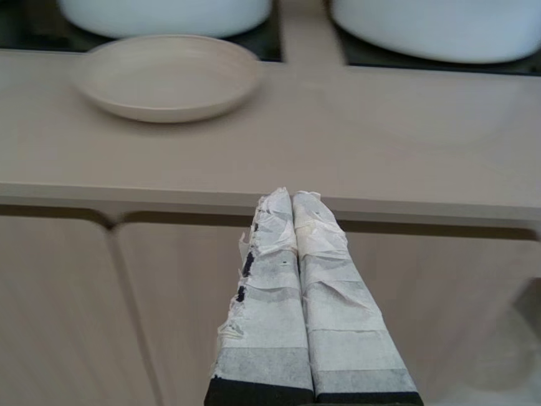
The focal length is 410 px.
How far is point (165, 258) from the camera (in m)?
0.384
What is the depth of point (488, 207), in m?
0.349
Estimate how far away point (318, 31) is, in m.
0.611
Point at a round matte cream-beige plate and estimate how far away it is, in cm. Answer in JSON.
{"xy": [169, 78], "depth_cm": 47.7}
